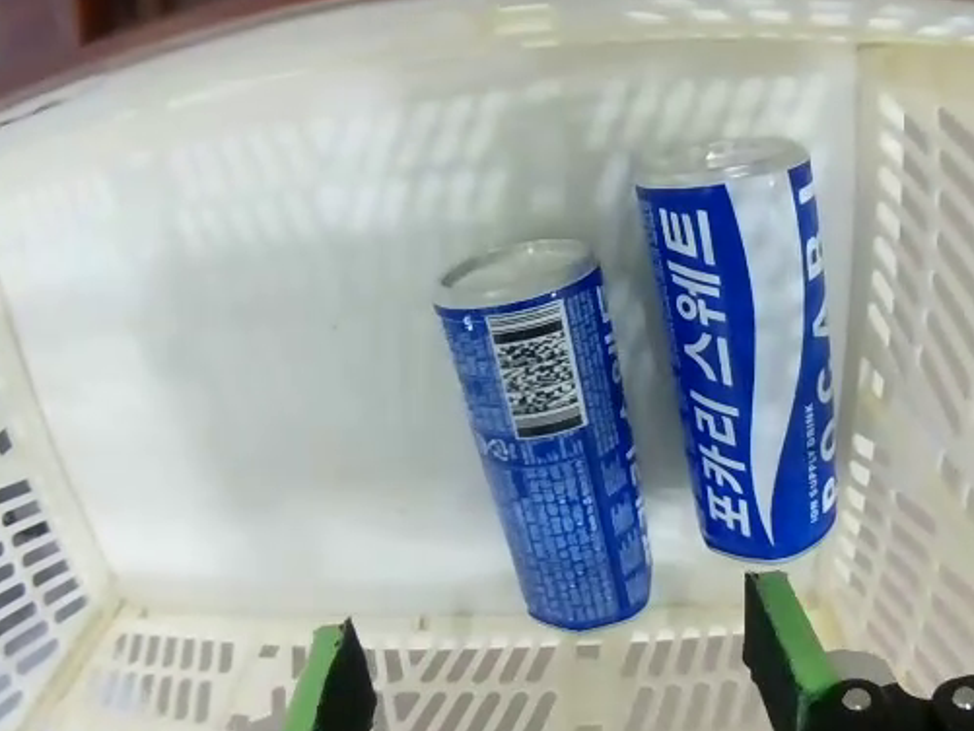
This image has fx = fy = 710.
Query: Would a 8.7 centimetres slot accommodate the can at (527, 327) widthwise?
Result: Yes
Query: From end to end, how long is the can at (527, 327) in cm?
Result: 13.1
Query: Tell which is farther away: the can at (527, 327) or the cream-white perforated plastic shopping basket.
Result: cream-white perforated plastic shopping basket
